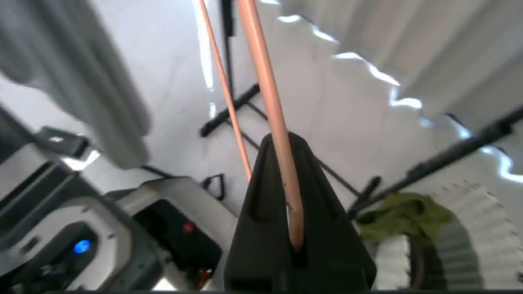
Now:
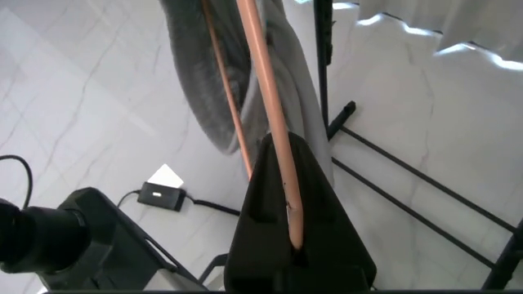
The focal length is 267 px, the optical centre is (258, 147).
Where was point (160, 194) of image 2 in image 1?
[61, 141]
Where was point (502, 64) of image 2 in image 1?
[375, 74]
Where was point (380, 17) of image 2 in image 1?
[298, 18]
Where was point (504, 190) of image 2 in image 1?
[359, 167]
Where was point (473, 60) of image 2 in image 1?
[358, 67]
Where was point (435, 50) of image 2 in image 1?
[332, 53]
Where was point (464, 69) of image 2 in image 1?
[351, 73]
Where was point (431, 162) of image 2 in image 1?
[314, 140]
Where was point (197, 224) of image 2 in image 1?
[98, 174]
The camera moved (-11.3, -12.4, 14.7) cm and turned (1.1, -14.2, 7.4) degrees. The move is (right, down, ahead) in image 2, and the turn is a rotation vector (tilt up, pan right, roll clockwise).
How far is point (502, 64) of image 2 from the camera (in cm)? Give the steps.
Same point in image 1: (375, 74)
Lens distortion: too large to triangulate
Depth ≈ 110.5 cm
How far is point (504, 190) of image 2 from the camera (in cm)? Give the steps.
Same point in image 1: (359, 167)
Lens distortion: too large to triangulate
Depth ≈ 93.8 cm
